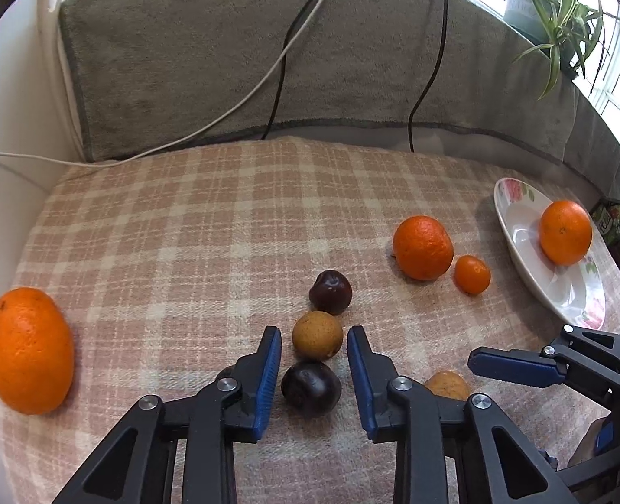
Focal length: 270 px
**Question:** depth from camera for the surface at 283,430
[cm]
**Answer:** About 10.5 centimeters.

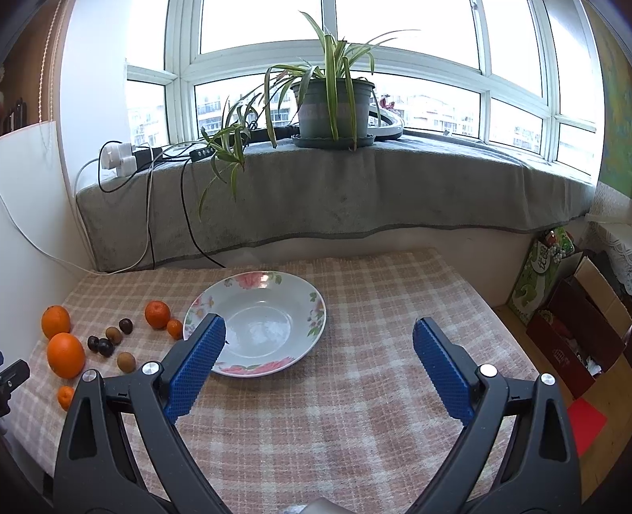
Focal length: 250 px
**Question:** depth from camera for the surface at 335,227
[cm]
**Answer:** About 39.9 centimeters.

